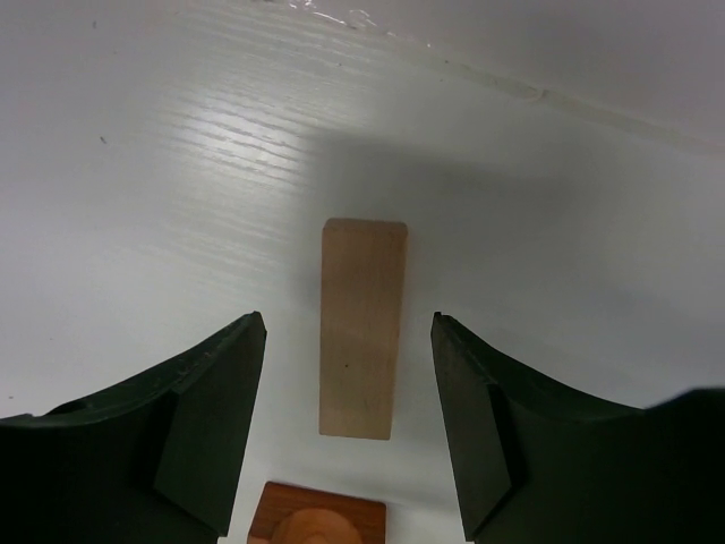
Prompt: Now find how far the tabletop located at (136, 147) is from the point at (211, 523).
Response: Around 12.9 cm.

Prompt: What's the distance to the tabletop located at (136, 147) from the camera position?
Response: The camera is 16.2 cm from the tabletop located at (136, 147).

Prompt: depth of the reddish-brown block located at (316, 526)
Response: Approximately 20.8 cm.

Prompt: camera to the point at (613, 111) distance pls
Response: About 14.6 cm from the camera.

Prompt: For this image, determine the depth of the pale tan bar located at (363, 328).
Response: It's 16.6 cm away.

